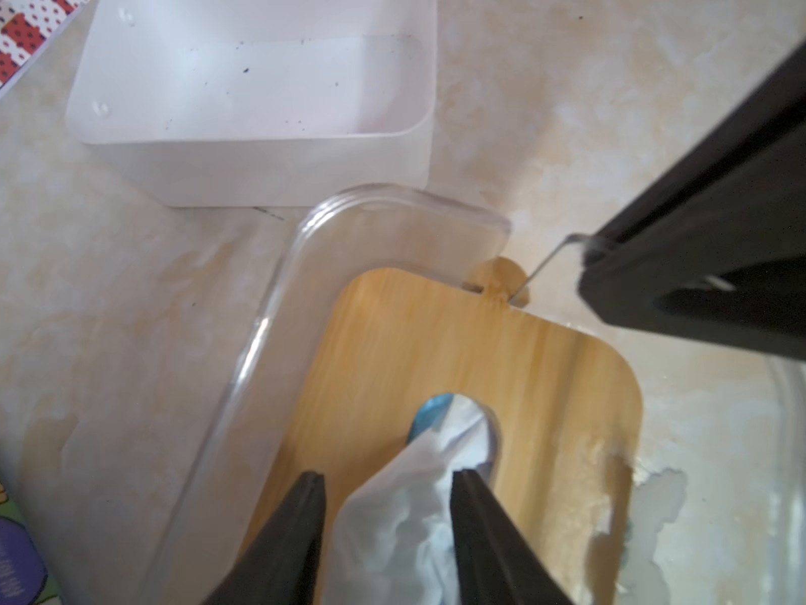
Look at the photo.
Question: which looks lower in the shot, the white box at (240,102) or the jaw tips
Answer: the jaw tips

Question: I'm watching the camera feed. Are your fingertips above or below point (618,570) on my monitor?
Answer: above

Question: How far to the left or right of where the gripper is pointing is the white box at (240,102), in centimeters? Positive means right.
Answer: -9.9

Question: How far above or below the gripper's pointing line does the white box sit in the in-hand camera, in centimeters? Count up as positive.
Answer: +9.6

